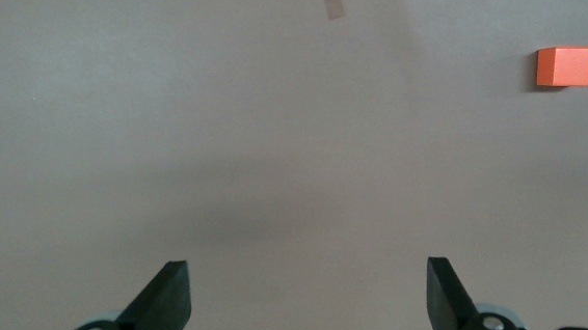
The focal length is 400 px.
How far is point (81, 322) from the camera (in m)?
0.62
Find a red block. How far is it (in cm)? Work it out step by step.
Pixel: (564, 65)
Edges: (565, 46), (565, 85)
Size in pixels = 85 − 46 = 39 px
Physical size ≈ 4.9 cm
Depth = focal length × physical size ÷ size in pixels = 400 × 4.9 ÷ 39 = 50.3 cm
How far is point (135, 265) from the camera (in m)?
0.60
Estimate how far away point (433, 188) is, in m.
0.57
